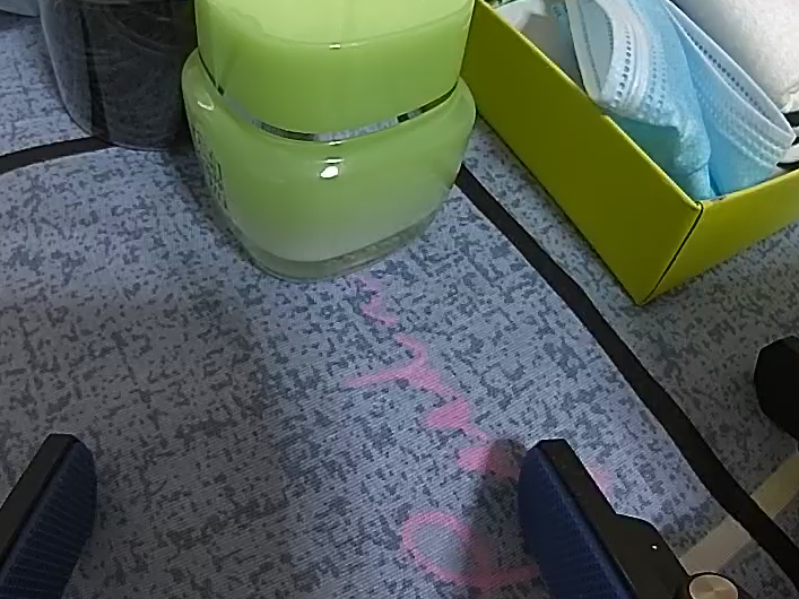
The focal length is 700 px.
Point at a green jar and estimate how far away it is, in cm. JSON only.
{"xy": [328, 102], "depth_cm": 11.0}
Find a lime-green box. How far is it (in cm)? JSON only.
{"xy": [648, 229], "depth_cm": 13.2}
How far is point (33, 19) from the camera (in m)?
0.207
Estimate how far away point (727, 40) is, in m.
0.157
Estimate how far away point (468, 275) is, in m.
0.148
